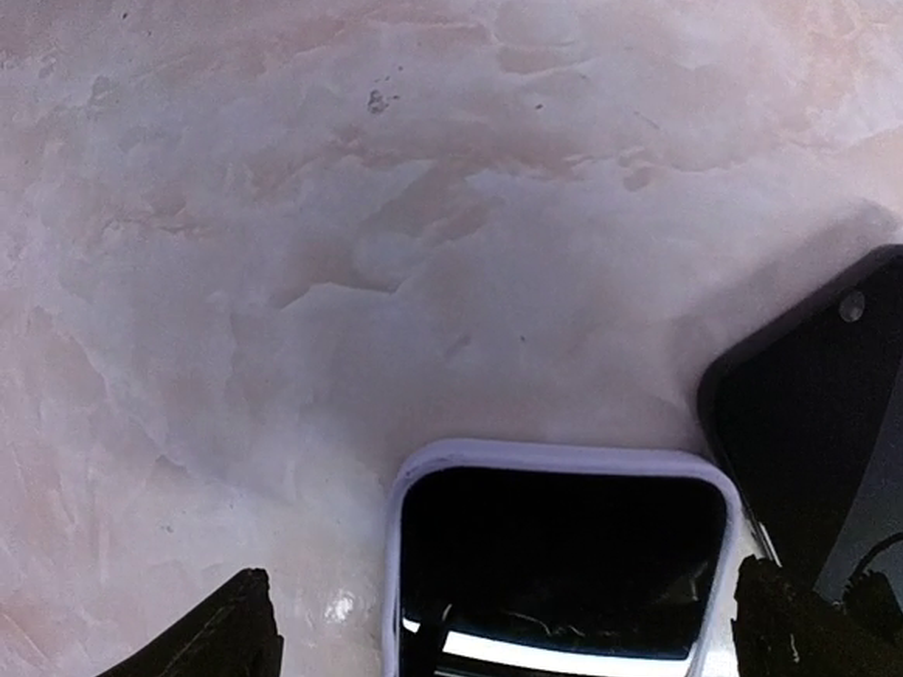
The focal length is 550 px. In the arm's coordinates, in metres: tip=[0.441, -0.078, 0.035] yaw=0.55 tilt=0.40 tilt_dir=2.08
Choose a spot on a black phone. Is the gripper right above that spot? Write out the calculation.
Black phone: pixel (835, 415)
Where the gripper would land: (502, 557)
Offset right in the picture: about 0.076 m
Offset up in the picture: about 0.028 m
Picture right, in the arm's axes = (cos(yaw), sin(yaw)) = (cos(0.55), sin(0.55)) = (0.853, 0.523)
Picture up, in the arm's axes = (-sin(yaw), cos(yaw)) = (-0.523, 0.853)
Move = offset right * picture right + offset up * picture up = 0.076 * (0.853, 0.523) + 0.028 * (-0.523, 0.853) = (0.050, 0.064) m
Goal = tip + move = (0.441, -0.078) + (0.050, 0.064) = (0.491, -0.014) m
Distance to move = sqrt(0.050^2 + 0.064^2) = 0.081 m
Lined up (within 0.02 m)? 0.081 >= 0.02, so no
